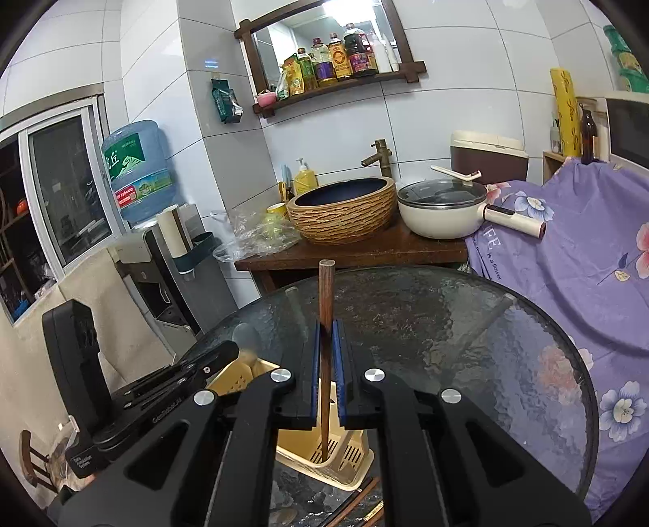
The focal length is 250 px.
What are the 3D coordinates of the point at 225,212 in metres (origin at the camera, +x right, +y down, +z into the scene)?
(-0.376, -0.186, 0.883)

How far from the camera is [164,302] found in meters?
0.94

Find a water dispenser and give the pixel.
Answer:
[134, 170]

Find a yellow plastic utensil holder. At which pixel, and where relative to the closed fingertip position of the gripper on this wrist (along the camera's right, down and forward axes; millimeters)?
(345, 466), offset (17, 137, 29)

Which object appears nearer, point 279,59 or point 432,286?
point 432,286

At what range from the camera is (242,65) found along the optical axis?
89.2 cm

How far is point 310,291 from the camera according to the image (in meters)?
0.62

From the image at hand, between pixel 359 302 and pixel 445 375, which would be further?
pixel 359 302

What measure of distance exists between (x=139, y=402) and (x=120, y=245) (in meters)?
1.00

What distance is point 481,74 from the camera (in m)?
0.64

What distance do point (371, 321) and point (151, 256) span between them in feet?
2.47

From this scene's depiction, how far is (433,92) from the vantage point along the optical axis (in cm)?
76.4

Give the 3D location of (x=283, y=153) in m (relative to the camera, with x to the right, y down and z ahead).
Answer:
(-0.196, -0.525, 1.115)

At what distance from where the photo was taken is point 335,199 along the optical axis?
100.2 centimetres

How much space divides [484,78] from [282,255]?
1095 millimetres

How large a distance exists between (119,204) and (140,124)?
319 mm

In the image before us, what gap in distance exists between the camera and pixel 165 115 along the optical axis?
29.10 inches

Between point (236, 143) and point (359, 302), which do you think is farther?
point (236, 143)

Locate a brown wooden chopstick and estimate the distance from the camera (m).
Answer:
[327, 292], 0.120 m

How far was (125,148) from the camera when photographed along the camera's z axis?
2.024 ft
